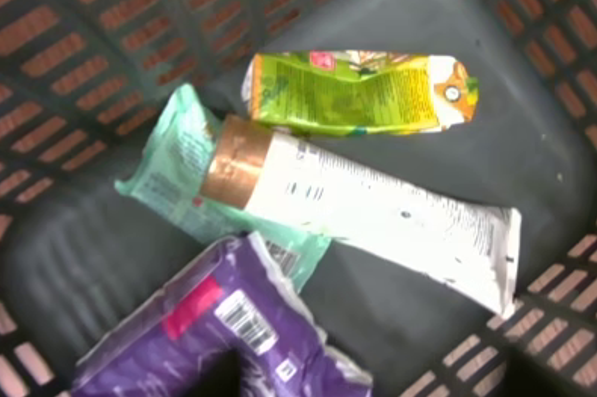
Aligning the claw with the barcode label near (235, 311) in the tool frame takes 64 mm left and 90 mm down.
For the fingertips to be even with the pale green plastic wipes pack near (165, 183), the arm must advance 205 mm.
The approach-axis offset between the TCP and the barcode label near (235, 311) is 123 mm.
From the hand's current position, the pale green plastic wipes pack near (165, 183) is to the left.
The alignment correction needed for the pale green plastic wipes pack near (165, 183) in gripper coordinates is 123 mm left and 58 mm down.
